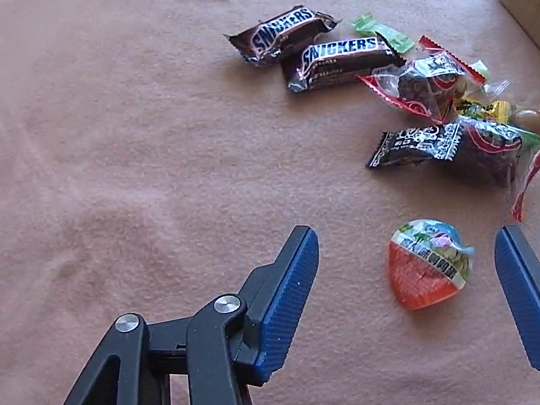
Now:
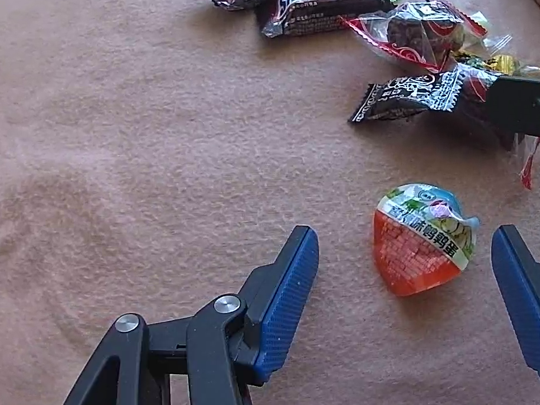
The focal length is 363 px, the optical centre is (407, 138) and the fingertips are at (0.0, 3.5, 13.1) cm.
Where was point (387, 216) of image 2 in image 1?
[399, 246]
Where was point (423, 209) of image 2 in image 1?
[429, 240]
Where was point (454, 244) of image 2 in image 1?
[454, 268]
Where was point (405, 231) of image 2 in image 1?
[414, 258]
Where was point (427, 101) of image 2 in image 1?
[432, 150]
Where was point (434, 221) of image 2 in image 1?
[437, 250]
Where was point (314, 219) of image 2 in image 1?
[340, 249]
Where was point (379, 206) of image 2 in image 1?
[393, 238]
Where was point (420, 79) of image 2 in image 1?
[426, 130]
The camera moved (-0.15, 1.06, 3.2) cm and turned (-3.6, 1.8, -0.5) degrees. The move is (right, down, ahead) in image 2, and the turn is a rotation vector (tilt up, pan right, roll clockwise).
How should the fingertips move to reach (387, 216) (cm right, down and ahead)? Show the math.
In image 1: (399, 246)
Lens distortion: small
Without the rotation = (399, 246) rotated by (3.6, -1.8, 0.5) degrees = (387, 222)
Shift in y = 222 - 216 = 6 px, too small to triangulate
Estimated depth ~ 13.3 cm
Right of the camera = (x - centre x) * depth / focal length = (387 - 407) * 13.3 / 363 = -0.7 cm
Down from the camera = (y - centre y) * depth / focal length = (216 - 138) * 13.3 / 363 = 2.9 cm
From the fingertips = (right, down, depth) - fingertips = (-0.7, 2.9, 13.3) - (0.0, 3.5, 13.1) = (-0.7, -0.6, 0.2) cm
Between the fingers? yes
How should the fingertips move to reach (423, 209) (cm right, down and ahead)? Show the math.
In image 1: (429, 240)
Lens distortion: small
Without the rotation = (429, 240) rotated by (3.6, -1.8, 0.5) degrees = (417, 216)
Shift in y = 216 - 209 = 7 px, too small to triangulate
Estimated depth ~ 13.5 cm
Right of the camera = (x - centre x) * depth / focal length = (423 - 407) * 13.5 / 363 = 0.6 cm
Down from the camera = (y - centre y) * depth / focal length = (209 - 138) * 13.5 / 363 = 2.6 cm
From the fingertips = (right, down, depth) - fingertips = (0.6, 2.6, 13.5) - (0.0, 3.5, 13.1) = (0.6, -0.9, 0.4) cm
Between the fingers? maybe
